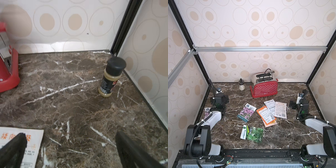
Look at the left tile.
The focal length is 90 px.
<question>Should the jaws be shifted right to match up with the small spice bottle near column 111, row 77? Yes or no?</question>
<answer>Yes</answer>
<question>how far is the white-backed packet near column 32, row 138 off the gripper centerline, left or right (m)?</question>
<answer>Left 0.081 metres</answer>
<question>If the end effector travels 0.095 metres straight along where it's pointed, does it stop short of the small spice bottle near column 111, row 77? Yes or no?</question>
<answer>Yes</answer>
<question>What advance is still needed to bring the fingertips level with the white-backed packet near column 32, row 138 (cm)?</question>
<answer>6.5 centimetres</answer>
